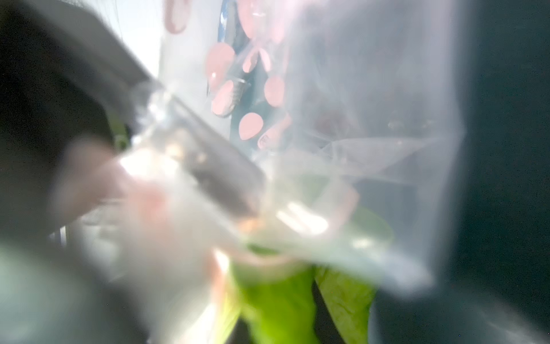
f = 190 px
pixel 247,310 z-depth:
70 mm
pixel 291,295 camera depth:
71 mm
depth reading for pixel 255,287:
61 mm
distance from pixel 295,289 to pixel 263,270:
24 mm
